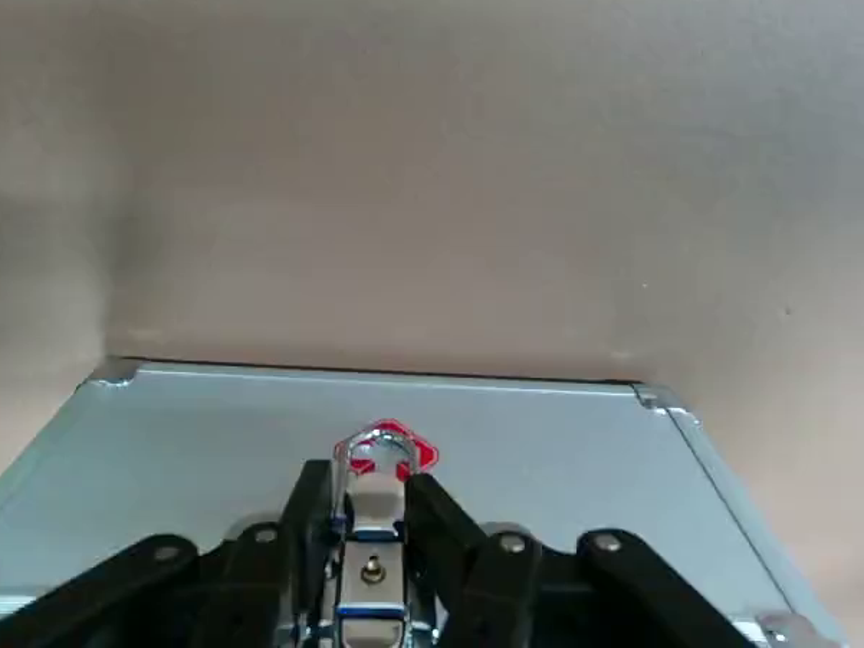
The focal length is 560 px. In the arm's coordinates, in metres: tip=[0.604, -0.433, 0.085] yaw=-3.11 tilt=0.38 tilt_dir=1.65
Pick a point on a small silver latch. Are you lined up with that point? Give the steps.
Small silver latch: pixel (373, 526)
Where the gripper would land: (376, 491)
Gap right in the picture ≈ -0.001 m
Gap up in the picture ≈ -0.003 m
Picture right, in the arm's axes = (cos(yaw), sin(yaw)) = (cos(-3.11), sin(-3.11)) = (-1.000, -0.032)
Picture up, in the arm's axes = (-sin(yaw), cos(yaw)) = (0.032, -1.000)
Move = gap right · picture right + gap up · picture up = -0.001 · (-1.000, -0.032) + (-0.003) · (0.032, -1.000) = (0.001, 0.003) m
Target = tip + move = (0.604, -0.433) + (0.001, 0.003) = (0.605, -0.430) m
Distance to move = √(0.001² + 0.003²) = 0.003 m
Lined up (within 0.02 m)? 0.003 < 0.02, so yes
